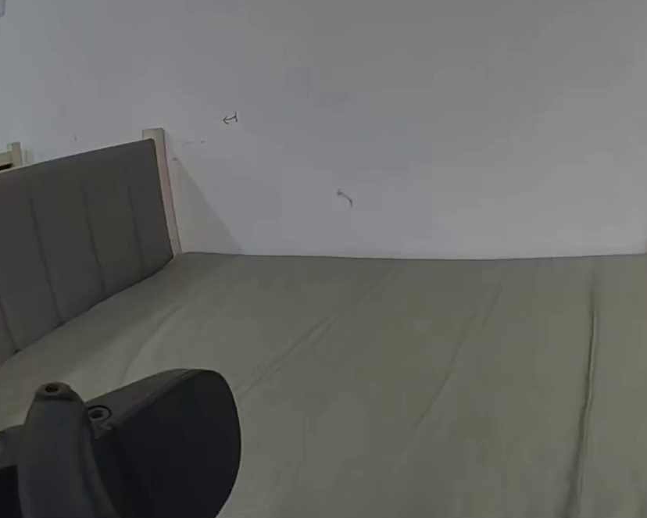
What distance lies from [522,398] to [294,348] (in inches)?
16.07

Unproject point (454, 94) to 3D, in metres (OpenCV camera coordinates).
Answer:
(0.305, -0.395, 0.985)

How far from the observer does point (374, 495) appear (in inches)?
19.11

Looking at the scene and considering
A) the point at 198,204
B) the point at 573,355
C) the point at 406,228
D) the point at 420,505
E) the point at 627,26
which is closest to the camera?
the point at 420,505

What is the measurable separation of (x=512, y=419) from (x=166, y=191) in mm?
1189

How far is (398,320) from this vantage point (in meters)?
0.872

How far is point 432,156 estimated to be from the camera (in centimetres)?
106.1

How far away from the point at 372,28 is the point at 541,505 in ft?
3.410

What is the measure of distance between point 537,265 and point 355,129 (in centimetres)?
57.8

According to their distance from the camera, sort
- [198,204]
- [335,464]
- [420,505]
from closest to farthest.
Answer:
[420,505]
[335,464]
[198,204]

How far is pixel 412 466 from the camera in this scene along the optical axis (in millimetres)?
518

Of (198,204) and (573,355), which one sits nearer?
(573,355)

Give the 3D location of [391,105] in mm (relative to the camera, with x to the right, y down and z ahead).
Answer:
(160, -381, 1052)

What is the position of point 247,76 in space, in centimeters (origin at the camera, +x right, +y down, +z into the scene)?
(-23.3, -48.2, 116.9)

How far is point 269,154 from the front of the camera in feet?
4.017

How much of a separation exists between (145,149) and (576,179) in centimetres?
120.5

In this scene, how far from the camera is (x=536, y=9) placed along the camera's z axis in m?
0.833

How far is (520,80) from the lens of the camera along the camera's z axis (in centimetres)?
91.3

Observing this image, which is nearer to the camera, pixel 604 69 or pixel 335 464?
pixel 335 464

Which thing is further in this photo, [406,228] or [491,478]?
[406,228]

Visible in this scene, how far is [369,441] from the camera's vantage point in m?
0.574

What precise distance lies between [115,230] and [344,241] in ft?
2.095

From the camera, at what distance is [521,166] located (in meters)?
0.989
